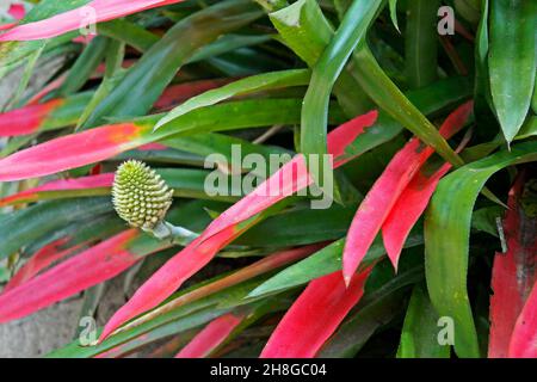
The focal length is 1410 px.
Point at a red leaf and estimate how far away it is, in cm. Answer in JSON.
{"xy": [224, 232], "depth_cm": 109.5}
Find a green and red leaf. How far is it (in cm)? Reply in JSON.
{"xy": [392, 191], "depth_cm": 108.3}
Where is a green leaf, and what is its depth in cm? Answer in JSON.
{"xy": [322, 265], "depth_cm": 106.6}
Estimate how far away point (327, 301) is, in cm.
112.3
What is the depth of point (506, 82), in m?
1.08
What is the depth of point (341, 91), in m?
1.19
